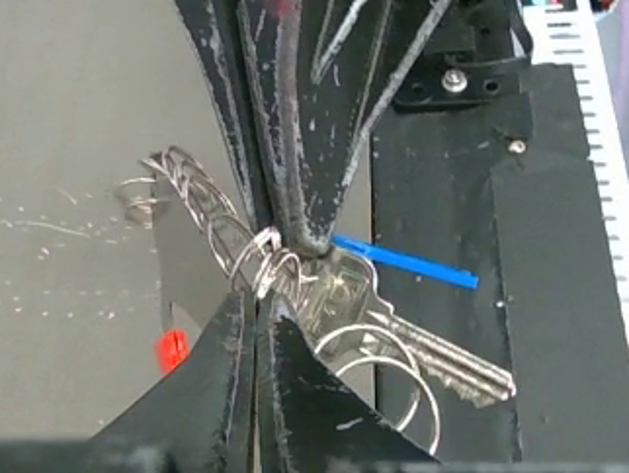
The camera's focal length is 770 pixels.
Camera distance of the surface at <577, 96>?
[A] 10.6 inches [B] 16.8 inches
B
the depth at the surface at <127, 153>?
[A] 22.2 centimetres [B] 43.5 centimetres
B
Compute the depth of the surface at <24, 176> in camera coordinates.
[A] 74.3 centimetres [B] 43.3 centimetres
B
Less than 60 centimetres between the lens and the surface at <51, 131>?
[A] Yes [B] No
A
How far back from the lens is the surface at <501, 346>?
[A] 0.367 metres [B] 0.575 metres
A
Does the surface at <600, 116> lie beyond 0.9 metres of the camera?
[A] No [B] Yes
A
